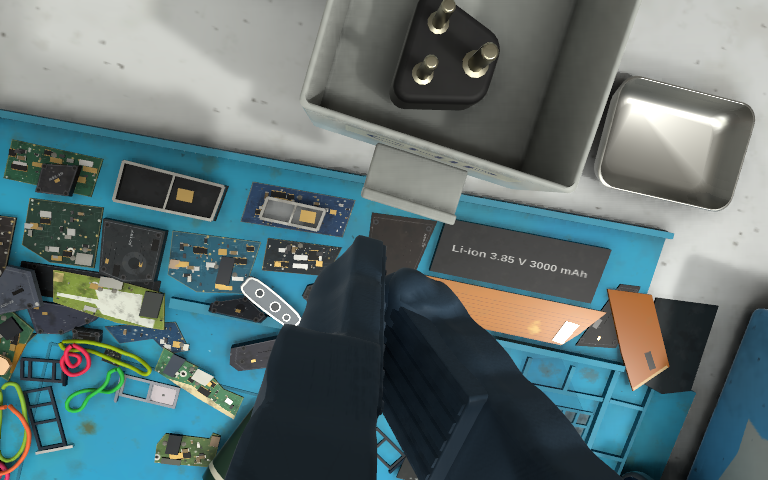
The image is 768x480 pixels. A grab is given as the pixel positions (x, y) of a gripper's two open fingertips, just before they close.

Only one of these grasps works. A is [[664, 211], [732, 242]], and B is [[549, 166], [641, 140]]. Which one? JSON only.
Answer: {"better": "B", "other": "finger_hits_object"}

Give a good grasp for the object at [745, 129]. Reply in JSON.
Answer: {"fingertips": [[645, 219], [682, 73]]}

